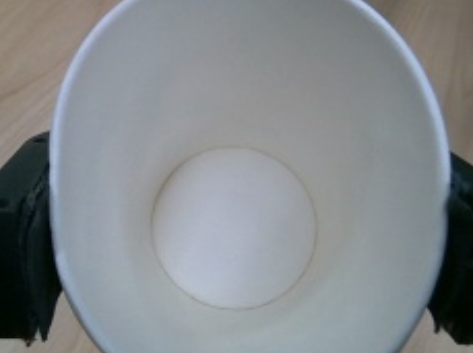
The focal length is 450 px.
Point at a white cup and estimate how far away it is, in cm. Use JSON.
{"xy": [250, 172], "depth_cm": 13.2}
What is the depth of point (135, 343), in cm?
7.6
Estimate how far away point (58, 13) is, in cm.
25.5
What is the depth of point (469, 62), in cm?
28.8
